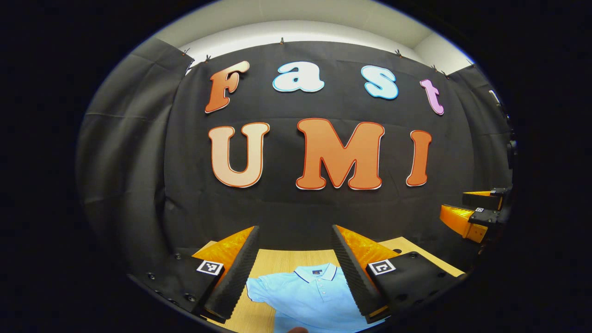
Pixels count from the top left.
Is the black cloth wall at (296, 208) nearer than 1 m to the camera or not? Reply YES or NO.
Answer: YES
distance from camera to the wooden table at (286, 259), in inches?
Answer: 22.1 in
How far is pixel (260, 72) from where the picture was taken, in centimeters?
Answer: 58.5 cm
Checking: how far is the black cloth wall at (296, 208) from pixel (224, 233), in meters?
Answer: 0.423 m
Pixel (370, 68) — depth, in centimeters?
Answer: 54.6 cm
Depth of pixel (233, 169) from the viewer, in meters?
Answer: 0.610 m
